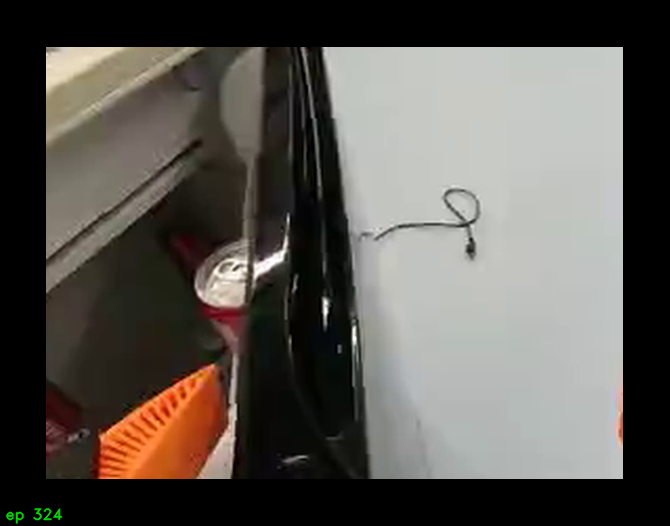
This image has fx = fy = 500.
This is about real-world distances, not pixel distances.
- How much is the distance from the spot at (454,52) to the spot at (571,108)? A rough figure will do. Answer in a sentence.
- The 3D distance between the spot at (454,52) and the spot at (571,108) comes to 685 millimeters.
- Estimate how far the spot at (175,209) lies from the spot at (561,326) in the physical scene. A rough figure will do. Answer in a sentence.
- Going straight from the spot at (561,326) to the spot at (175,209) covers 816 millimeters.
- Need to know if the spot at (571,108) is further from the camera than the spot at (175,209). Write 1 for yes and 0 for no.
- 1
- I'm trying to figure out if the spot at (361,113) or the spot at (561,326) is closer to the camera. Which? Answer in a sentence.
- For the spot at (361,113) versus the spot at (561,326), closer to the camera is the spot at (561,326).
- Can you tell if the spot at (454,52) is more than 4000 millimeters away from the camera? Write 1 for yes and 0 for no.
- 0
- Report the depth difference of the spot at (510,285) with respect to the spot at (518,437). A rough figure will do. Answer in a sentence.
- Along the viewing axis, the spot at (510,285) lies beyond the spot at (518,437) by 267 millimeters.
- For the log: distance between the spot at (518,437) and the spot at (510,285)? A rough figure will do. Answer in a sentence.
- Taking depth into account, the spot at (518,437) and the spot at (510,285) are 397 millimeters apart.
